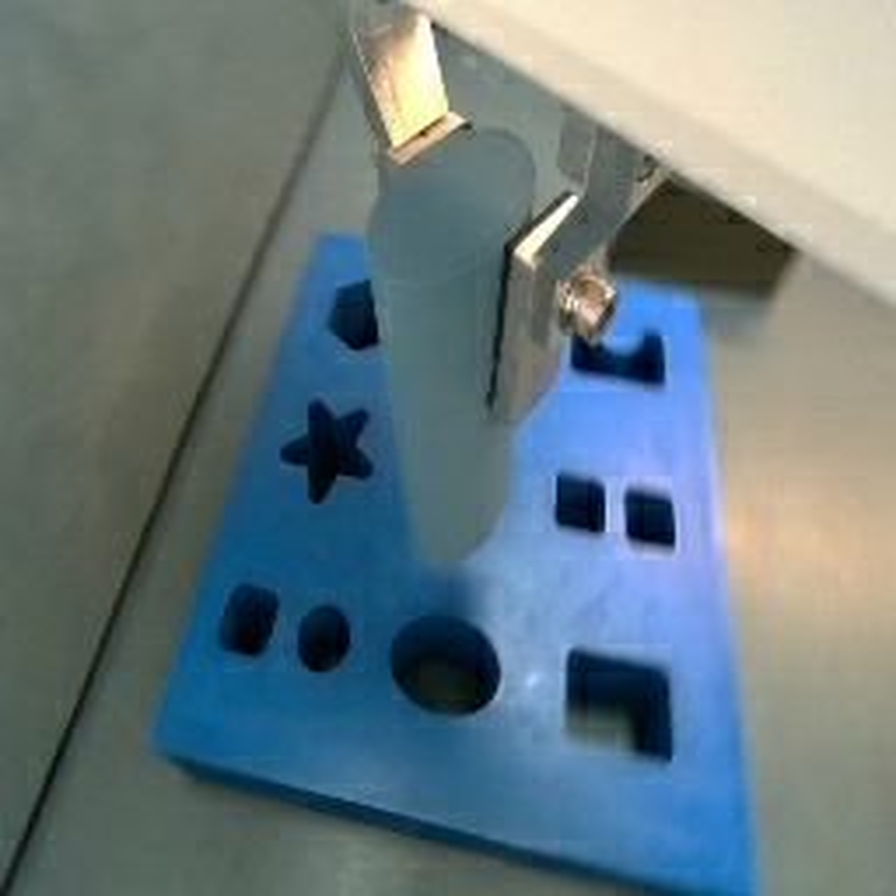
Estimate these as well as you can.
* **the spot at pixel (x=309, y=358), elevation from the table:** 2.0 inches
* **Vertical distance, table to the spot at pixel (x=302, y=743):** 2.0 inches
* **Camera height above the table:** 10.8 inches
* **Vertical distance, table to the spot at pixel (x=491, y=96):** 0.0 inches
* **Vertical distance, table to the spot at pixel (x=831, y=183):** 9.4 inches
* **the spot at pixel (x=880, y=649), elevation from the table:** 0.0 inches
